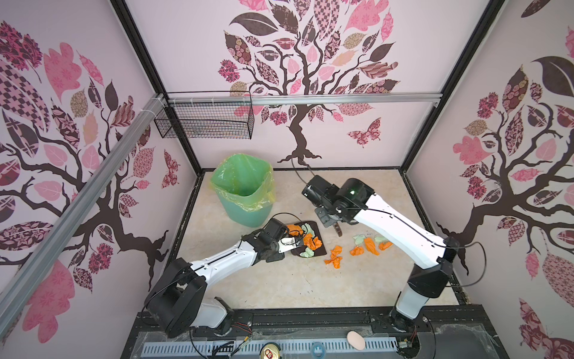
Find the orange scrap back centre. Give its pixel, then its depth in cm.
(334, 252), 90.1 cm
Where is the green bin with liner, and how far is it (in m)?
(244, 185), 1.075 m
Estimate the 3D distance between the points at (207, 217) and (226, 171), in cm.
28.2
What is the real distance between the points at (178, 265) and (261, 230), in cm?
29.5
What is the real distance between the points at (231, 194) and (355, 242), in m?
0.56
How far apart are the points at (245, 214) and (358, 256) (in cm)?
49.5
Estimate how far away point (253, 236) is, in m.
0.65
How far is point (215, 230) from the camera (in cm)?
99.4
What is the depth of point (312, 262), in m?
0.90
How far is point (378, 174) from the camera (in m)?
1.21
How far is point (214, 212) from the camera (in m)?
1.05
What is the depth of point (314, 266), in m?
0.89
